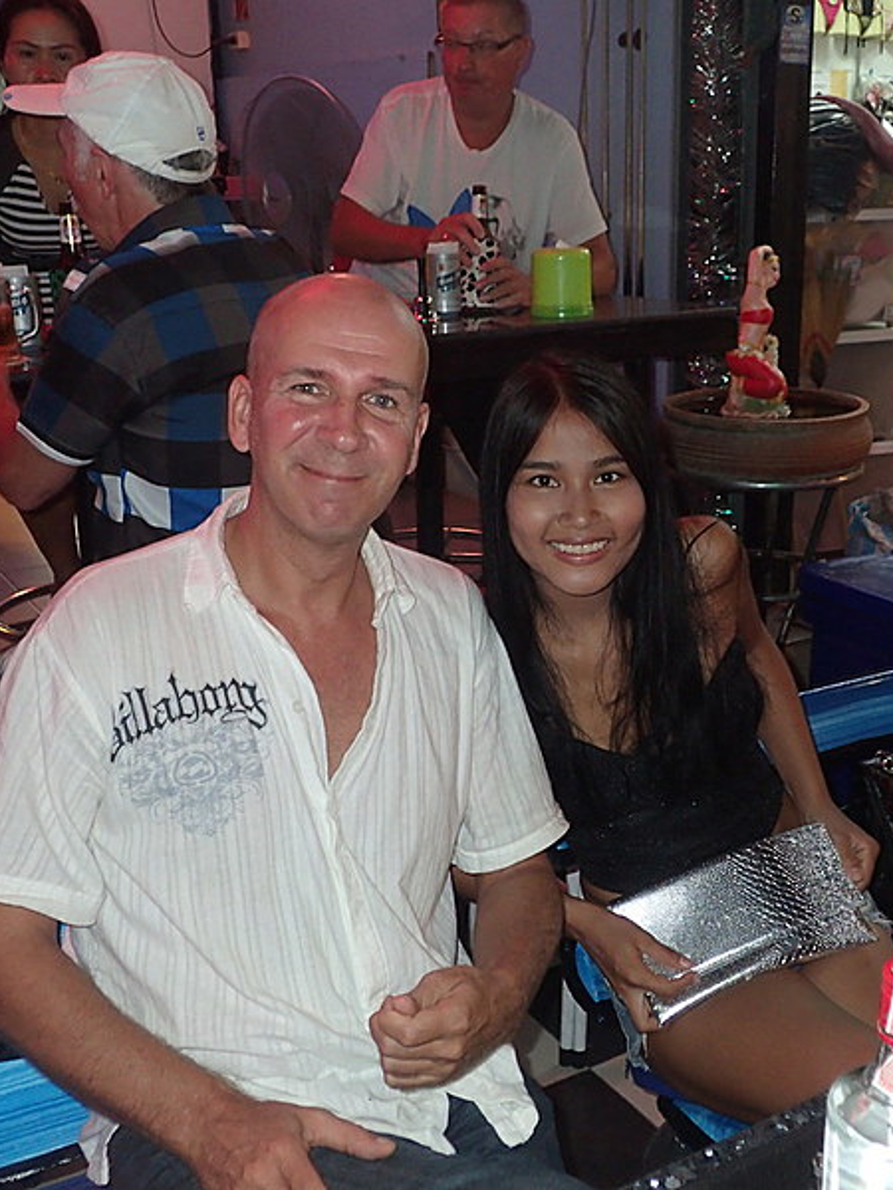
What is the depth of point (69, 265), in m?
2.169
